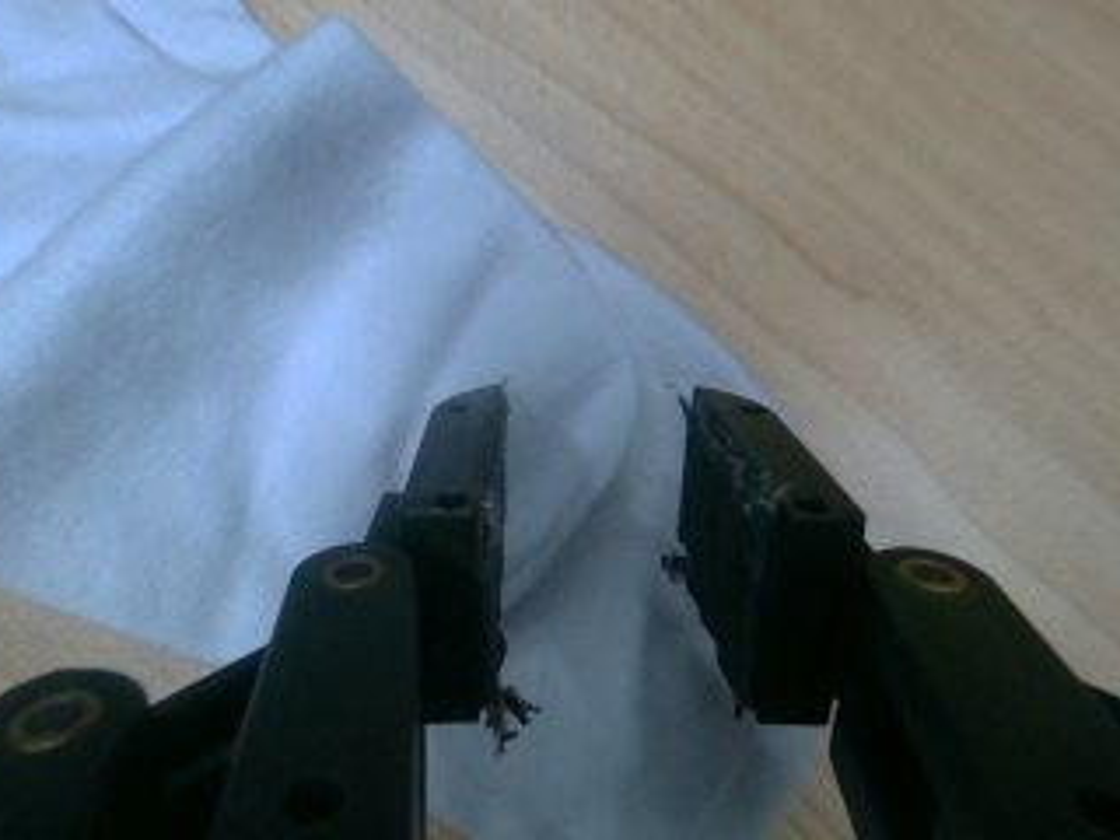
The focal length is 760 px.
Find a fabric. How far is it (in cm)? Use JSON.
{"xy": [162, 257], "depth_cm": 10.3}
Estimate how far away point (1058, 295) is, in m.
0.14
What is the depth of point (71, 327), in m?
0.11
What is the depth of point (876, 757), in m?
0.07
